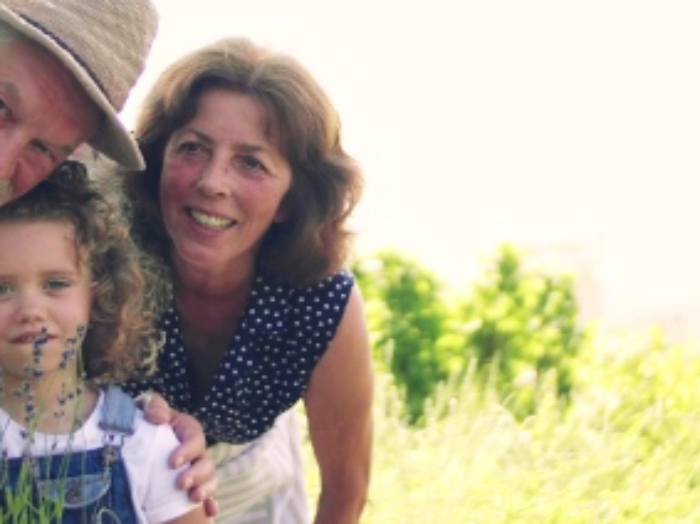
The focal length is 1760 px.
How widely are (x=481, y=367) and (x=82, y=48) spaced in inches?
187

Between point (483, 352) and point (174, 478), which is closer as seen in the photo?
point (174, 478)

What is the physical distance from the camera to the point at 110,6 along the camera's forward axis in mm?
2934

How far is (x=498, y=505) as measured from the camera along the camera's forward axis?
487 cm

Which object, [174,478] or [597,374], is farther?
[597,374]

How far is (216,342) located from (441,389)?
3124 millimetres

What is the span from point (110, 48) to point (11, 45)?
164 millimetres

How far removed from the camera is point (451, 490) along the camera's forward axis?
4979 millimetres

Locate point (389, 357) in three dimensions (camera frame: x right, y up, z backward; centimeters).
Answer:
(15, -36, -668)

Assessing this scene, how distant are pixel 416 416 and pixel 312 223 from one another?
398 centimetres

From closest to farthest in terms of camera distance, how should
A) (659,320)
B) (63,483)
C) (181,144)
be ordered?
1. (63,483)
2. (181,144)
3. (659,320)

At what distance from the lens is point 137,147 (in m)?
3.03

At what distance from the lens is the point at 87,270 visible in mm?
2862

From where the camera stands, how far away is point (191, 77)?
10.7 ft

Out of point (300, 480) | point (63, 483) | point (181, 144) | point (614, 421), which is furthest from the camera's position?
point (614, 421)

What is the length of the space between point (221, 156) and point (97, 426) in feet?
1.97

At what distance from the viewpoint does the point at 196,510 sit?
2.88 metres

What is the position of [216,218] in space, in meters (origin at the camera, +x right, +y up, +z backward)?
(-0.24, 0.08, -3.18)

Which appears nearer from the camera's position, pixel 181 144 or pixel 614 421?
pixel 181 144

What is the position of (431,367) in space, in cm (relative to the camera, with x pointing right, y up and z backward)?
(34, -43, -728)

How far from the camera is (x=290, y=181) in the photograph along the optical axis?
333 cm

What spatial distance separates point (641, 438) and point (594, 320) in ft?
5.59

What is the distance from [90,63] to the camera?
2.82 metres
